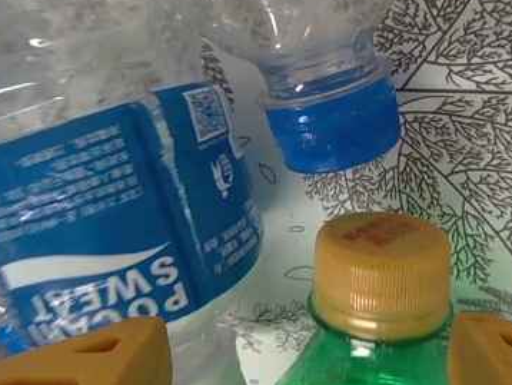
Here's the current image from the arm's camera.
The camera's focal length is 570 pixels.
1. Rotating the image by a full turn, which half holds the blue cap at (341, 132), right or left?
right
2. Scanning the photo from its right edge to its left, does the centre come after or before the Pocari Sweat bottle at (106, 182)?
before
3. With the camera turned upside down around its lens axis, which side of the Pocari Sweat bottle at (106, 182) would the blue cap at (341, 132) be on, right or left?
left
